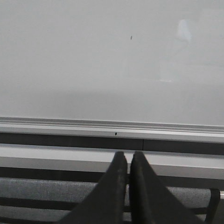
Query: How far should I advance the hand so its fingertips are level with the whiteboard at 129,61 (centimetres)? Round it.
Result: about 8 centimetres
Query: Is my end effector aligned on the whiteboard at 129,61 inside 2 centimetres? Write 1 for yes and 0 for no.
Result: 0
